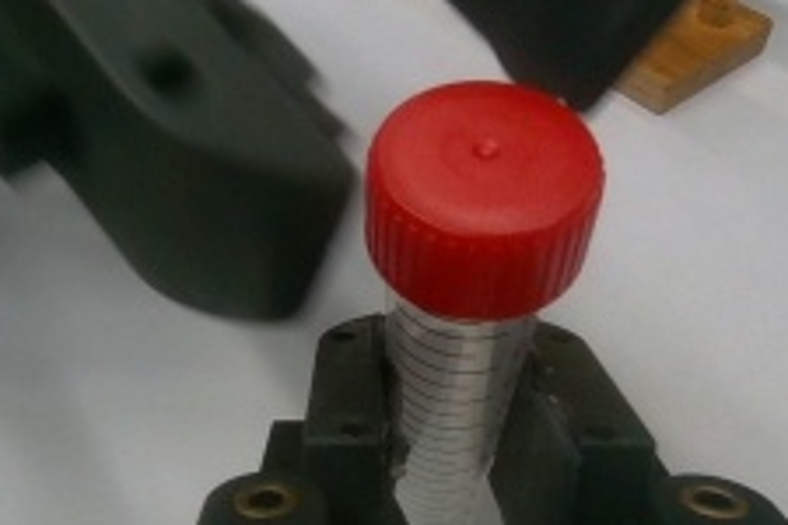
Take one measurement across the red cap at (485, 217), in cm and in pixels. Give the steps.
Real size ≈ 1.9 cm
Endpoints: (485, 85), (485, 316)
Size in the image = 316 − 85 = 231 px
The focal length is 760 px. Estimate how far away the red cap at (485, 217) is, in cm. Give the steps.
Depth = focal length × real size / size in the image = 760 × 1.9 / 231 = 6.3 cm
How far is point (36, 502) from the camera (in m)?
0.22
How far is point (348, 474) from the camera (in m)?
0.07
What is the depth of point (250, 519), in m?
0.07
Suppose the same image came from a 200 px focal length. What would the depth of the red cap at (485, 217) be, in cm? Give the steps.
Depth = focal length × real size / size in the image = 200 × 1.9 / 231 = 1.6 cm
